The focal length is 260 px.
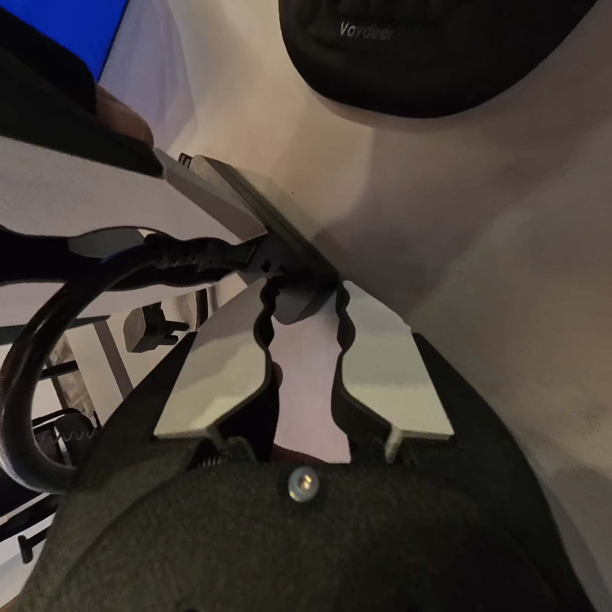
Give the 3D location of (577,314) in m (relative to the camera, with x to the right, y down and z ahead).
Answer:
(0.102, 0.003, 0.096)

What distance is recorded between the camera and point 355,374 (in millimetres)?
76

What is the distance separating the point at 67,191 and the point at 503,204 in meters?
0.145

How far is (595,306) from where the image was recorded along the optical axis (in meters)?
0.093

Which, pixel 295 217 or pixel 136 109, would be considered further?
pixel 136 109

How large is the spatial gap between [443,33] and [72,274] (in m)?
0.153

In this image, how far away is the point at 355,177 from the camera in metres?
0.131

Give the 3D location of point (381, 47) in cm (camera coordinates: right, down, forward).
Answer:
(2.9, -10.0, 9.9)

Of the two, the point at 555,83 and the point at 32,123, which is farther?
the point at 555,83

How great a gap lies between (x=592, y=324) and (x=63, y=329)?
0.180m

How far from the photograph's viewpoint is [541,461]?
4.33 inches

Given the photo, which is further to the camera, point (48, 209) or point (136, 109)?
point (136, 109)

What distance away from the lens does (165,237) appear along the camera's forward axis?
4.08 inches

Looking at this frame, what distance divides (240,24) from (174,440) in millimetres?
216

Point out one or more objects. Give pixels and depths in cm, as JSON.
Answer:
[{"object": "black power strip", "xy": [291, 265], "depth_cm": 13.6}]

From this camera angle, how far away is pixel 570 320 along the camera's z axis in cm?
9.8

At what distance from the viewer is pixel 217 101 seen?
0.170 meters

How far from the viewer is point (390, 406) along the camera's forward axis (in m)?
0.067
